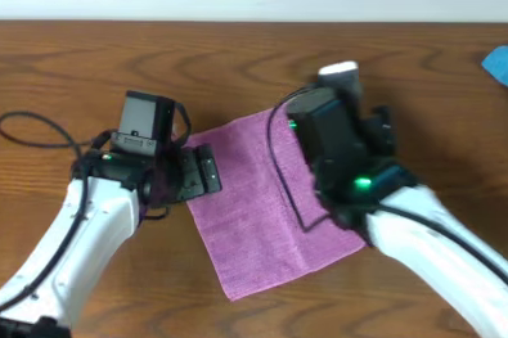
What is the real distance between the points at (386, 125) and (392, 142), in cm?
2.4
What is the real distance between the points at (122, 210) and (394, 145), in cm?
35.8
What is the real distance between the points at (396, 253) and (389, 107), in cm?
23.9
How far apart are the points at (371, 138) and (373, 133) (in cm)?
0.7
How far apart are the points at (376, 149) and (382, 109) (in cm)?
5.0
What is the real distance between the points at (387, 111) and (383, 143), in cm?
4.1
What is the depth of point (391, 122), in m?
0.730
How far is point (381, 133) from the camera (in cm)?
71.3
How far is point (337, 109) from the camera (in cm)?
58.8
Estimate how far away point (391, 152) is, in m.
0.747
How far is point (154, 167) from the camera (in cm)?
62.9
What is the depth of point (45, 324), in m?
0.434
